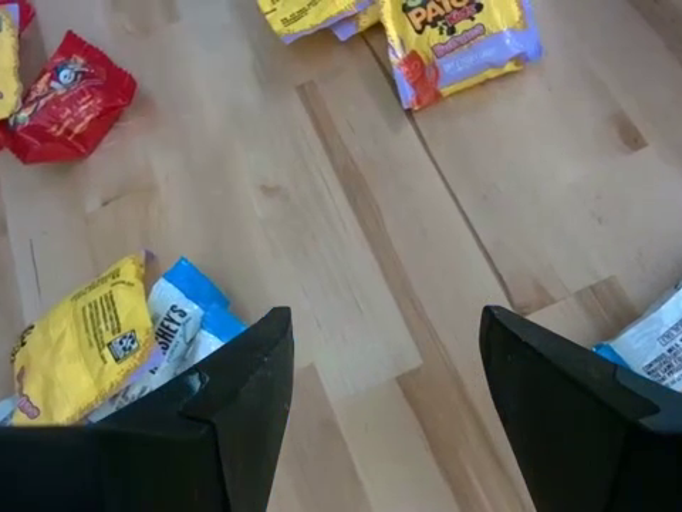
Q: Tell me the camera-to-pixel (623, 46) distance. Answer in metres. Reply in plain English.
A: The camera is 0.212 m from pixel (623, 46).
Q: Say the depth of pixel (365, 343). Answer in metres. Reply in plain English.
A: 0.203 m.
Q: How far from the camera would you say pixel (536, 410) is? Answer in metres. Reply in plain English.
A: Estimated at 0.083 m.
